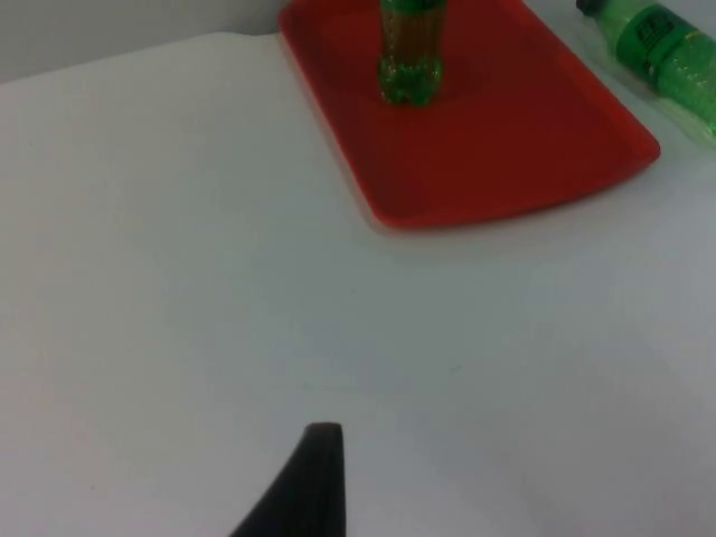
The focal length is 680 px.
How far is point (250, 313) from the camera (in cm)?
49.0
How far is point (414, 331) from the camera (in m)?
0.48
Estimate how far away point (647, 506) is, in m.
0.40
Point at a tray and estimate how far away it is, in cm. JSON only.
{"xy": [502, 144], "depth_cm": 60.5}
